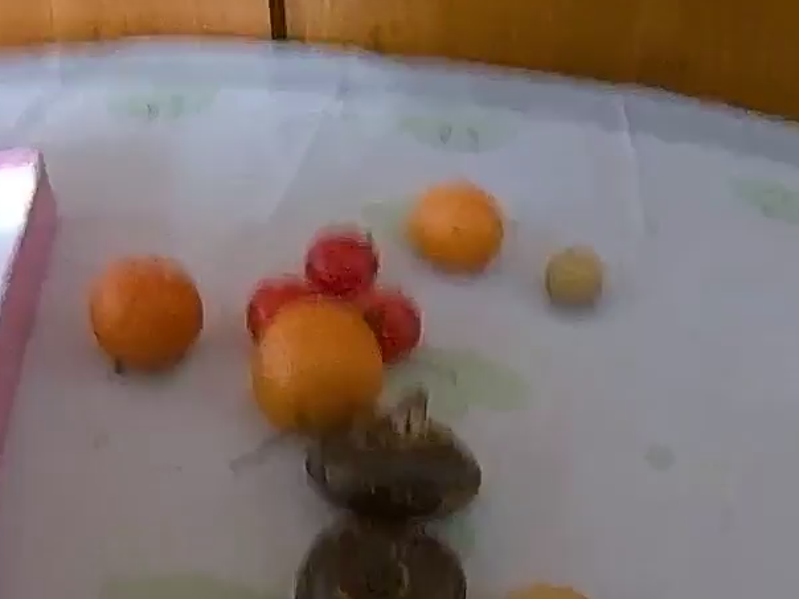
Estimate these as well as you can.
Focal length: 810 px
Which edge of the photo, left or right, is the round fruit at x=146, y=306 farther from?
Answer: right
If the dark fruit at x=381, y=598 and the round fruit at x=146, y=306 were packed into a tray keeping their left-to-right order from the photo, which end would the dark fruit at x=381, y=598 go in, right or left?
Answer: right
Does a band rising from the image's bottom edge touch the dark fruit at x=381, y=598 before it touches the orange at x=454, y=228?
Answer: yes
